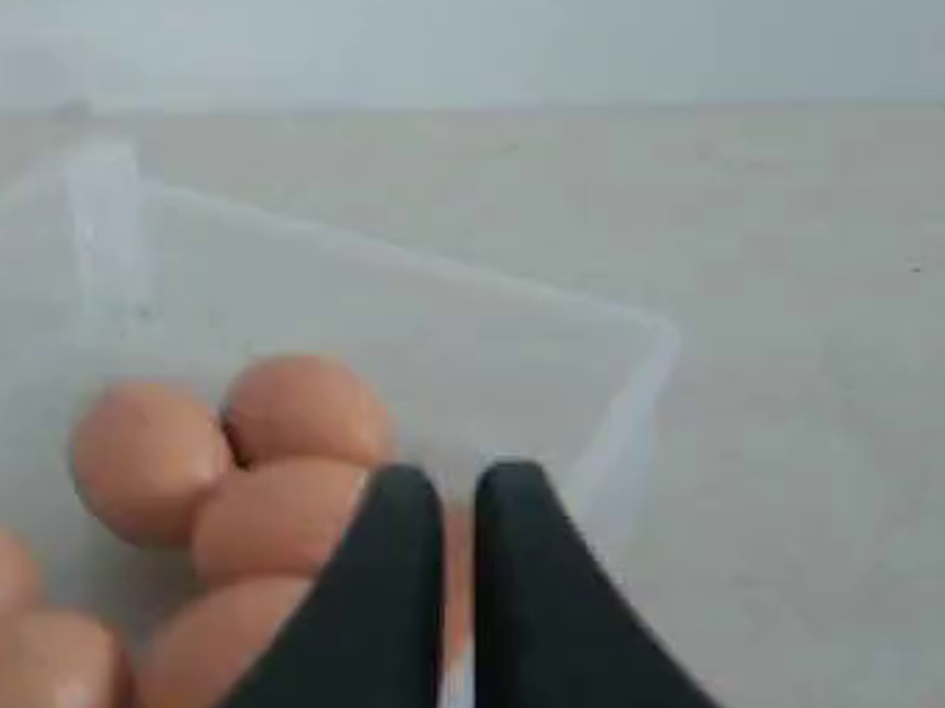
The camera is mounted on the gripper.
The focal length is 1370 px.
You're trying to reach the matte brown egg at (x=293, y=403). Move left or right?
Left, as far as I can tell.
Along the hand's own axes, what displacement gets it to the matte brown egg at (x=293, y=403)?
Shift 0.048 m to the left, 0.125 m down and 0.251 m forward.
